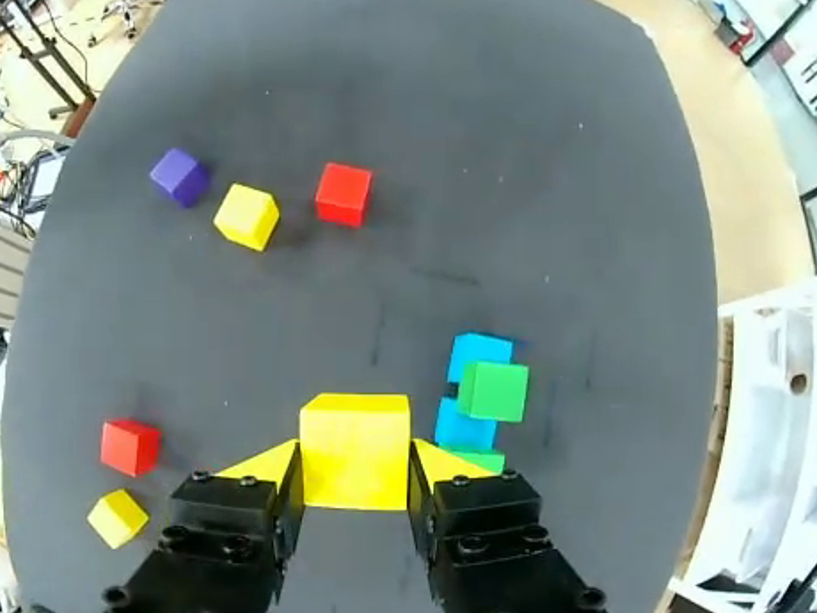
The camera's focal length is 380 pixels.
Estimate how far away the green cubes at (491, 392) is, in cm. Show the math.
Physical span ≈ 3.0 cm
Edges: (488, 421), (496, 362)
Span in the image = √((496 - 488)² + (421 - 362)²) = 60 px
Distance = focal length × physical span / span in the image = 380 × 3.0 / 60 = 19.0 cm
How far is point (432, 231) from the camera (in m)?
0.257
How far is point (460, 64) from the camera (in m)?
0.286
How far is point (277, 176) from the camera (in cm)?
26.1
